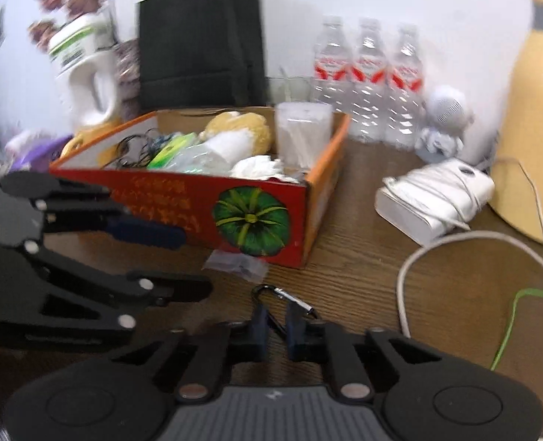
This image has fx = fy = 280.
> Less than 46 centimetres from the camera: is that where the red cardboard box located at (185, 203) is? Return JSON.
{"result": true}
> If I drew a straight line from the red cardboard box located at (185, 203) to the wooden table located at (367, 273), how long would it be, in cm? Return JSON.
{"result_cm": 14.6}
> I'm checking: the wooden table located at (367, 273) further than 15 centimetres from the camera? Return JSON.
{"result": true}
